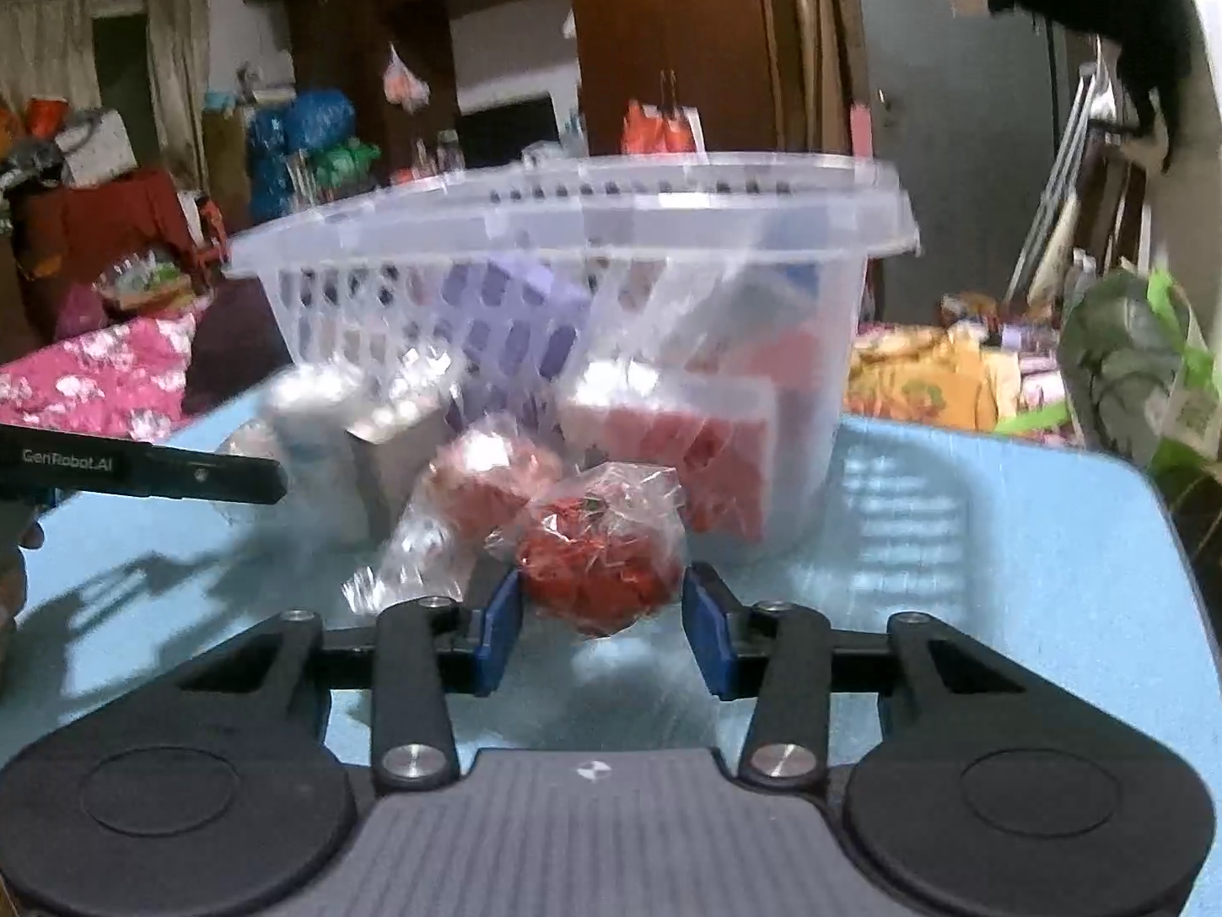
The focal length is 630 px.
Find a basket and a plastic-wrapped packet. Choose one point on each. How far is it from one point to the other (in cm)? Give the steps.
Basket: at (537, 272), depth ≈ 19.2 cm
Plastic-wrapped packet: at (599, 550), depth ≈ 12.9 cm
Difference across the image ≈ 7.6 cm
Depth difference = 19.2 − 12.9 = 6.3 cm
Distance = √(difference across the image² + depth difference²) = √(7.6² + 6.3²) = 9.9 cm
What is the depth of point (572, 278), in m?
0.188
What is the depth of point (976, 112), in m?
1.865
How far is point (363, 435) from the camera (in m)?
0.216
